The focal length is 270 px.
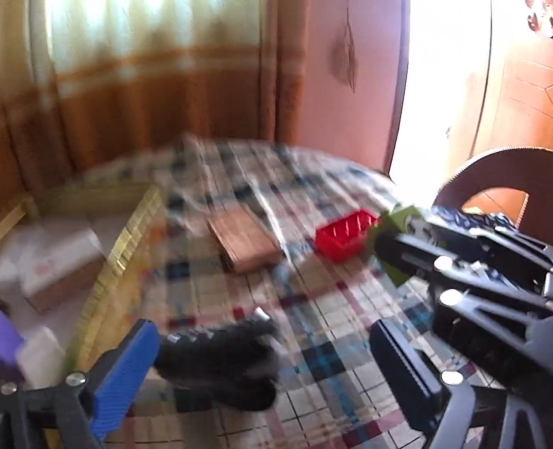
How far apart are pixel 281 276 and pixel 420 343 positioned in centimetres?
11.9

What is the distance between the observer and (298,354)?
155mm

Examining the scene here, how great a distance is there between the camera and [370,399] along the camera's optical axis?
126mm

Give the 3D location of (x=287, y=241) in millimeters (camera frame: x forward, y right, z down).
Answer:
(247, 10, 16)

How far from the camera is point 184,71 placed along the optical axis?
1.744 feet

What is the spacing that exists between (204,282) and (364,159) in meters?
0.96

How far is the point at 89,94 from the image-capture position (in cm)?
47.9

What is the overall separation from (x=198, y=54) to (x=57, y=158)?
43.3cm

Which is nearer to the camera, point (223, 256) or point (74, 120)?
point (223, 256)

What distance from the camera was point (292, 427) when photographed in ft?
0.38

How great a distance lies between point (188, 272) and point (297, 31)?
2.003 ft

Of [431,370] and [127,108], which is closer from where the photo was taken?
[431,370]

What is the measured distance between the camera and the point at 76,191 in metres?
0.24

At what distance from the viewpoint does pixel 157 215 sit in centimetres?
22.4

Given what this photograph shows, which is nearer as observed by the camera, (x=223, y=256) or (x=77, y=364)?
(x=77, y=364)

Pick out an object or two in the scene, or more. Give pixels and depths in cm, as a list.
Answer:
- dark rock (222, 369): 11.0 cm

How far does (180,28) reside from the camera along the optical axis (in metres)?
0.47

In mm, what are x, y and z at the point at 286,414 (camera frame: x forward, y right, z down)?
(122, 7, 103)
